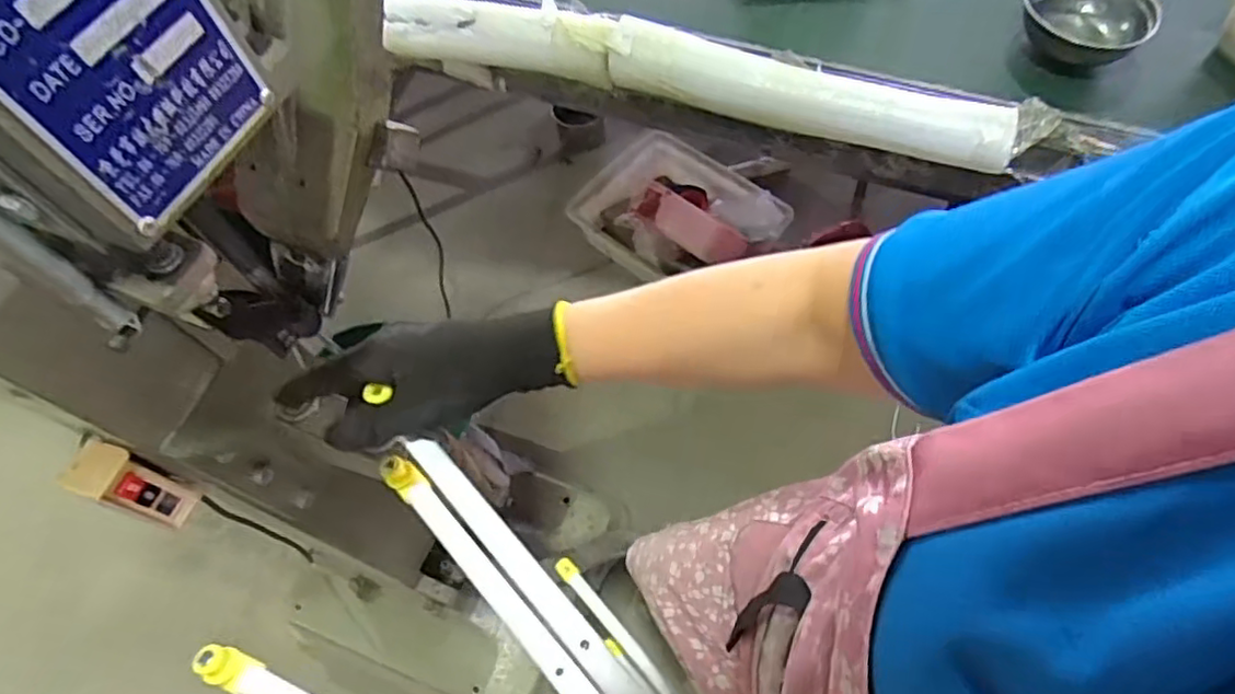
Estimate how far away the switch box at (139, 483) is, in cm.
65.4
